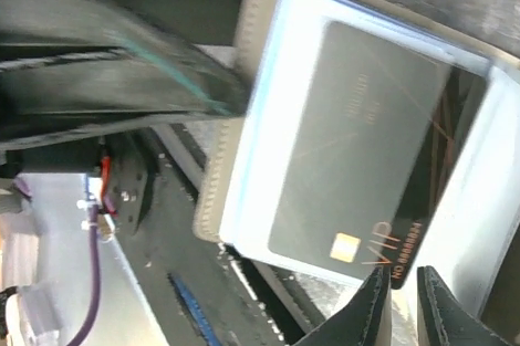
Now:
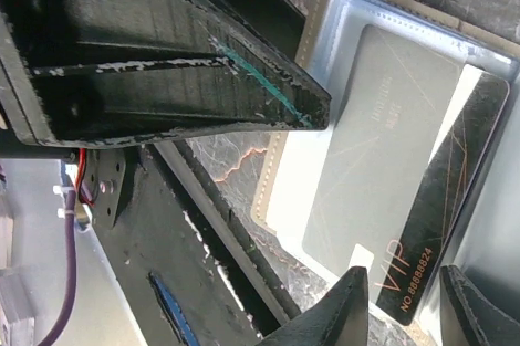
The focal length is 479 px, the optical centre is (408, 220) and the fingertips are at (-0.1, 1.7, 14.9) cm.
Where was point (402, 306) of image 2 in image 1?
[394, 274]
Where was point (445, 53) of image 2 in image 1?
[424, 53]
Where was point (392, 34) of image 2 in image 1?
[365, 33]
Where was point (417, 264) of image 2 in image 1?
[406, 238]
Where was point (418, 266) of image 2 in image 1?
[408, 239]
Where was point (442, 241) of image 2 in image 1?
[428, 216]
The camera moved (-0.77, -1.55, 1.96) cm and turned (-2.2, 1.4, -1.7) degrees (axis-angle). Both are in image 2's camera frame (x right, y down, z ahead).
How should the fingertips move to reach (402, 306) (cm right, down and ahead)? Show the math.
Match in image 1: (394, 274)
Lens distortion: small
Corrected for the turn = (394, 274) rotated by (2.2, -1.4, 1.7) degrees = (381, 255)
Parallax in y = 255 - 306 = -51 px
Pixels from centre = 255 - 220 = 35 px
Depth = (focal length * move down - pixels from centre * move ahead) / parallax = (479 * (-1.55) - 35 * 1.96) / (-51) = (-742.45 - 68.6) / (-51) = -811.05 / (-51) = 15.9 cm
Right of the camera = (x - centre x) * depth / focal length = (402 - 408) * 15.9 / 479 = -0.2 cm
Down from the camera = (y - centre y) * depth / focal length = (306 - 220) * 15.9 / 479 = 2.9 cm
From the fingertips = (right, down, depth) - fingertips = (-0.2, 2.9, 15.9) - (-0.1, 1.7, 14.9) = (-0.1, 1.2, 1.0) cm
Would the fingertips close on that exact spot? maybe
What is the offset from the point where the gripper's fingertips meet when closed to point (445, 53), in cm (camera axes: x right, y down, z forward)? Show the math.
Match in image 1: (424, 53)
Lens distortion: small
Corrected for the turn = (424, 53) rotated by (2.2, -1.4, 1.7) degrees = (418, 33)
Parallax in x = 418 - 445 = -27 px
Pixels from centre = 418 - 408 = 10 px
Depth = (focal length * move right - pixels from centre * move ahead) / parallax = (479 * (-0.77) - 10 * 1.96) / (-27) = (-368.83 - 19.6) / (-27) = -388.43 / (-27) = 14.4 cm
Right of the camera = (x - centre x) * depth / focal length = (445 - 408) * 14.4 / 479 = 1.1 cm
Down from the camera = (y - centre y) * depth / focal length = (53 - 220) * 14.4 / 479 = -5.0 cm
From the fingertips = (right, down, depth) - fingertips = (1.1, -5.0, 14.4) - (-0.1, 1.7, 14.9) = (1.2, -6.7, -0.5) cm
Would the fingertips close on that exact spot? no
